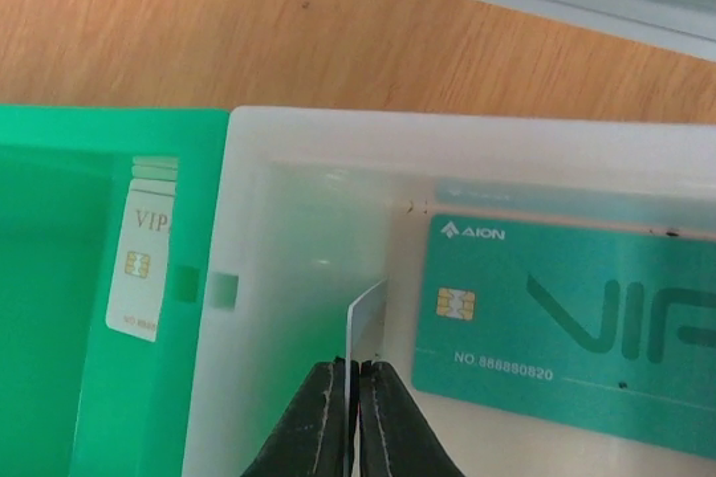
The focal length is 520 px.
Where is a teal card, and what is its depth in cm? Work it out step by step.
Position in the image: (622, 334)
Edge pixels: (579, 427), (604, 231)
Size in the image = sqrt((604 - 579)^2 + (427 - 231)^2) = 198 px
Actual size ≈ 5.3 cm
Depth = focal length * actual size / size in the image = 520 * 5.3 / 198 = 13.9 cm
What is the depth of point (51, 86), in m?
0.24
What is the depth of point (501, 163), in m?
0.08
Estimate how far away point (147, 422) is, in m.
0.10
